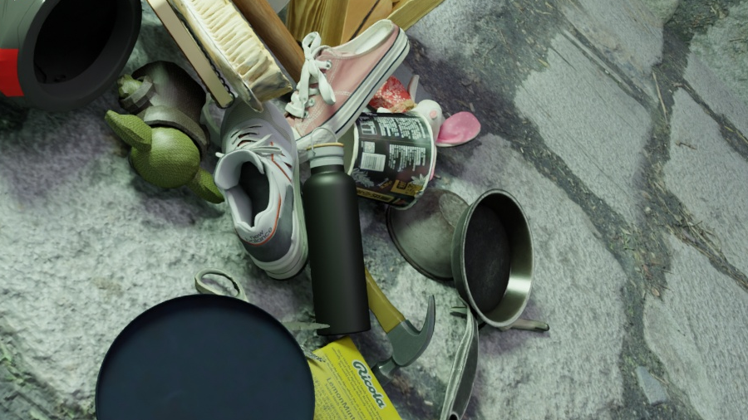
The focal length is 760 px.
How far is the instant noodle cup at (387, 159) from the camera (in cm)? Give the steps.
Edge pixels: (344, 159), (435, 159)
True span across the view ≈ 12.2 cm
Span in the image = 435 - 344 = 91 px
Depth = focal length * true span / span in the image = 760 * 12.2 / 91 = 101.9 cm
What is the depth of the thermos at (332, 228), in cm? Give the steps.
Edge pixels: (324, 142), (343, 336)
True span across the view ≈ 21.9 cm
Span in the image = sqrt((343 - 324)^2 + (336 - 142)^2) = 195 px
Depth = focal length * true span / span in the image = 760 * 21.9 / 195 = 85.4 cm
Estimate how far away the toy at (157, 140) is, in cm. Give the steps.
Edge pixels: (164, 61), (164, 188)
True span across the view ≈ 14.3 cm
Span in the image = 188 - 61 = 127 px
Depth = focal length * true span / span in the image = 760 * 14.3 / 127 = 85.6 cm
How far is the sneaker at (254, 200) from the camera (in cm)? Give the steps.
Edge pixels: (264, 103), (282, 280)
True span across the view ≈ 19.8 cm
Span in the image = sqrt((282 - 264)^2 + (280 - 103)^2) = 178 px
Depth = focal length * true span / span in the image = 760 * 19.8 / 178 = 84.5 cm
